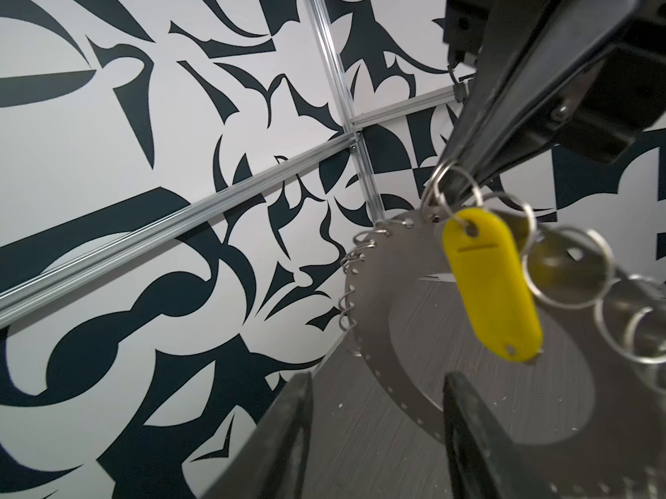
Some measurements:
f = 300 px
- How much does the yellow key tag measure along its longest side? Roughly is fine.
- ~5 centimeters
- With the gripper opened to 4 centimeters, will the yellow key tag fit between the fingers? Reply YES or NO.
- YES
